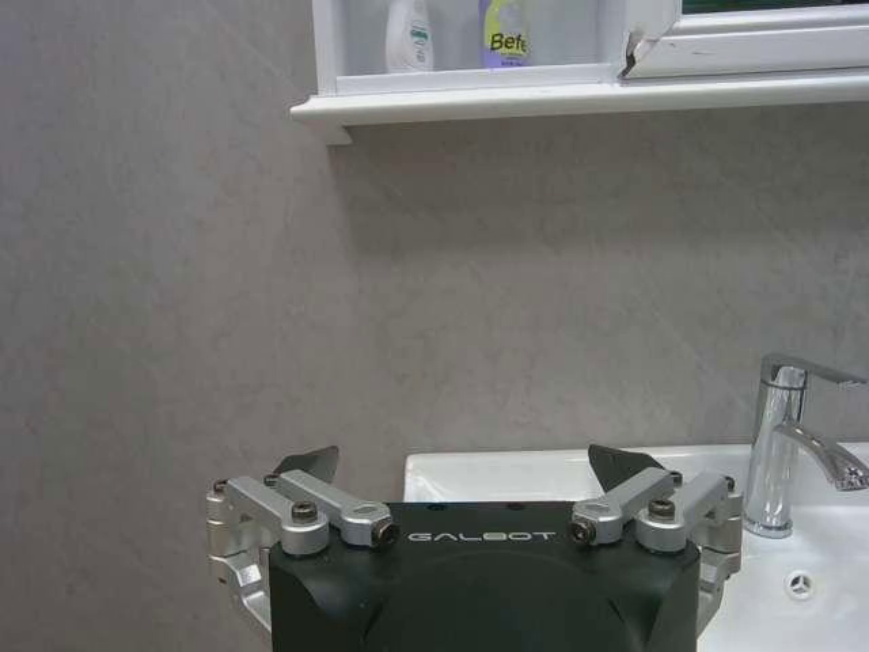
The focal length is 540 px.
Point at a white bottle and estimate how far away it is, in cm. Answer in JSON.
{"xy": [409, 33], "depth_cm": 49.3}
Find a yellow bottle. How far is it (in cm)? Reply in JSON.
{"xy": [505, 33], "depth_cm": 49.6}
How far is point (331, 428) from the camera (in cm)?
65.1
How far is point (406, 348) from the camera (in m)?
0.63
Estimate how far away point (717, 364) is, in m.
0.62
